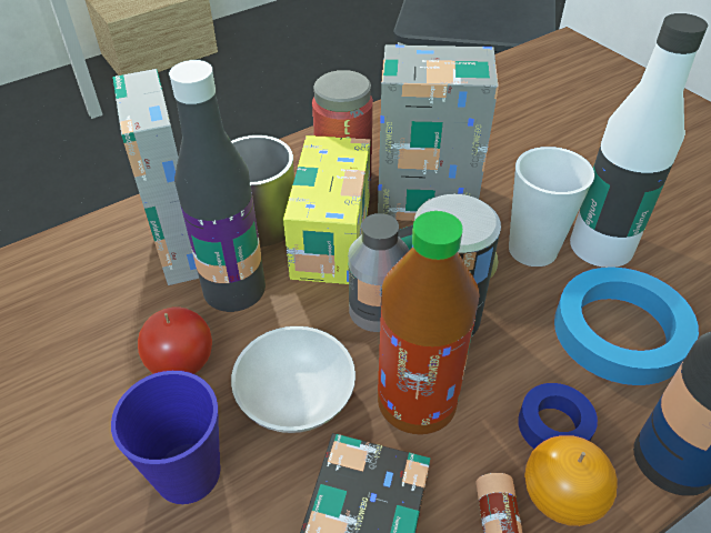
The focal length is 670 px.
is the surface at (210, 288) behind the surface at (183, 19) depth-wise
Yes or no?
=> No
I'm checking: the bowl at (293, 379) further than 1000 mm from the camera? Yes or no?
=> No
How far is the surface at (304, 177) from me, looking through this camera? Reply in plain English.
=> Maybe 623 mm.
